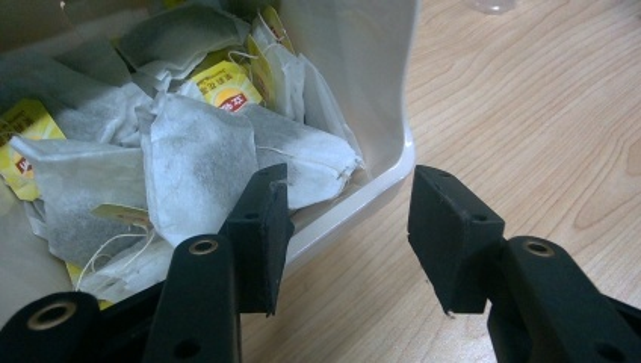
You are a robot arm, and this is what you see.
The camera's distance to point (x=377, y=141) comes out to 0.133 m.
Of point (x=602, y=61) and point (x=198, y=330), the one with the larger depth is point (x=602, y=61).
In this image, the depth of point (x=588, y=210) is roughly 0.181 m.
Measured from the camera, point (x=112, y=17) is 0.152 m away.
Between point (x=431, y=49) and point (x=517, y=283), the one more in the foreground is point (x=517, y=283).
Taking depth into account, point (x=112, y=17) and point (x=198, y=330) are 0.163 m apart.
From point (x=377, y=141) to point (x=602, y=61) it is 0.241 m.
